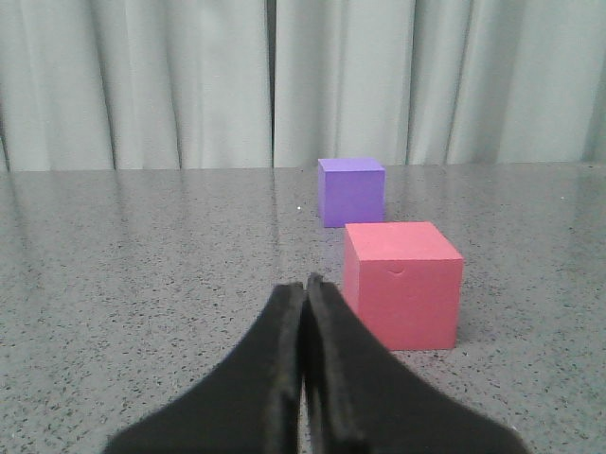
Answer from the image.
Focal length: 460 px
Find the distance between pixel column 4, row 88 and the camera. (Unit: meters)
~0.671m
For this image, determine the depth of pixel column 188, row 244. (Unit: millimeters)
~441mm
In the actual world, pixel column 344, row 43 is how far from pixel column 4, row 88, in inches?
~19.3in
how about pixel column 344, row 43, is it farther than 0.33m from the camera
Yes
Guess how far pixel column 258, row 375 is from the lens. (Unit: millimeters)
~75mm
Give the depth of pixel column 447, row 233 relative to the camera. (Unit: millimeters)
~460mm
